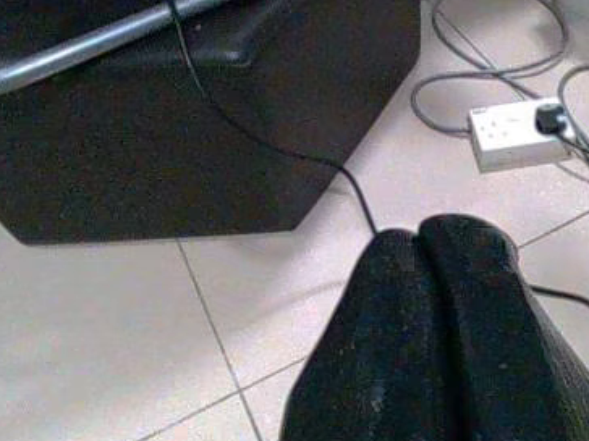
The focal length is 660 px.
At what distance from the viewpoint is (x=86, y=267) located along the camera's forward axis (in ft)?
3.008

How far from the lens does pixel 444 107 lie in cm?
97.9

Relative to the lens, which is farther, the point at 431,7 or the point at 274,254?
the point at 431,7

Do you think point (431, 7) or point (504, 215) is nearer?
point (504, 215)

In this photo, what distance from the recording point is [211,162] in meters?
0.770

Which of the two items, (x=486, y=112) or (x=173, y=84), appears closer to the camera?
(x=173, y=84)

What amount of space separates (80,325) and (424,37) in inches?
26.67

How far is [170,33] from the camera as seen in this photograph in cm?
66.2

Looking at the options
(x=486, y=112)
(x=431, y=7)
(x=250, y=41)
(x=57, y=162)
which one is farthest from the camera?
(x=431, y=7)

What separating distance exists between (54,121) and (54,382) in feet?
1.061

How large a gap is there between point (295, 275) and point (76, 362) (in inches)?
11.19

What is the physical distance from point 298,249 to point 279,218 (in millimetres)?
50

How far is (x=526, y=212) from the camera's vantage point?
85.9 centimetres

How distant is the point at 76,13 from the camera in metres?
0.690

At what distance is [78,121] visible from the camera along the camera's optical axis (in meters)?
0.715

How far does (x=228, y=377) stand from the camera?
0.808m

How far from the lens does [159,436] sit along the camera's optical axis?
782mm

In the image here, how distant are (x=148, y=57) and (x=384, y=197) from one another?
0.390 metres

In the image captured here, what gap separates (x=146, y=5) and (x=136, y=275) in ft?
1.207

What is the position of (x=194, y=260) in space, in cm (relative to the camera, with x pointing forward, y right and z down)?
(89.8, -13.0, 5.3)

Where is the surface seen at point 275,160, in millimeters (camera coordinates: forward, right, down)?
(780, -21, -70)

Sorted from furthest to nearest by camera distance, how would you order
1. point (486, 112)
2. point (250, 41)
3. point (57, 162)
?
point (486, 112) > point (57, 162) > point (250, 41)

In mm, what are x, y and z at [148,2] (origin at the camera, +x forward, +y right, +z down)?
(681, -148, -222)
